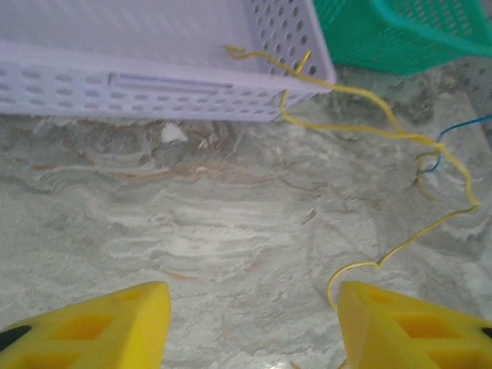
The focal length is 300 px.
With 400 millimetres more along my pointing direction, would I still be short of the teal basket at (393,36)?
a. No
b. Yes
a.
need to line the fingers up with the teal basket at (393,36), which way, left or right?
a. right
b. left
a.
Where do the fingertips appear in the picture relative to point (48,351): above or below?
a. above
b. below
a.
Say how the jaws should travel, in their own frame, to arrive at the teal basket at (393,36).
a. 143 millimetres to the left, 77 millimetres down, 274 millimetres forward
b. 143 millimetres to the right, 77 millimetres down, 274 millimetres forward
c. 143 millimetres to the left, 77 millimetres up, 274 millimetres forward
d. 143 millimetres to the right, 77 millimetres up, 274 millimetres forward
d.
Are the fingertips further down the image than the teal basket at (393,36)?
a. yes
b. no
a.
